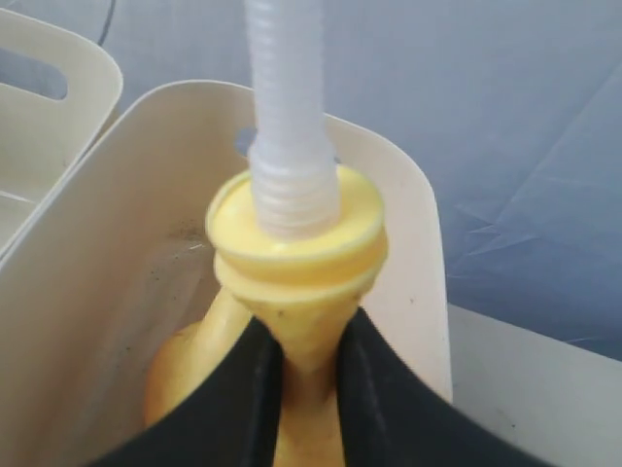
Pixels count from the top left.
> From the camera's point of view, how much farther is the point at (551, 448) than the point at (133, 406)? [centimetres] A rough figure will do. Answer in a sentence.
From the viewpoint, the point at (551, 448) is farther than the point at (133, 406) by approximately 7 centimetres.
> Please report the distance between the lens and the point at (390, 307). [centimetres] A rough figure will do. Answer in a sentence.
As far as I can tell, the point at (390, 307) is 25 centimetres from the camera.
> Would you say the point at (286, 389) is behind the point at (449, 126), depth-wise, from the camera's view? (Y/N)
N
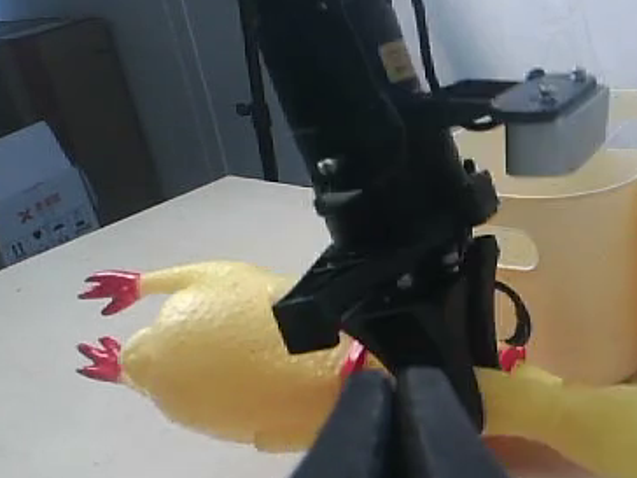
> From the camera's point of view, how much farther is the point at (182, 121) than the point at (175, 202)? [centimetres] A rough figure will do. Answer in a sentence.
From the viewpoint, the point at (182, 121) is farther than the point at (175, 202) by approximately 99 centimetres.
> Please report the distance between the lens and the point at (296, 62). [centimetres] A rough figure will do. Answer in a sentence.
As far as I can tell, the point at (296, 62) is 32 centimetres from the camera.
> Would you say the point at (77, 195) is behind the point at (496, 67), depth-wise, from the camera's view? (Y/N)
Y
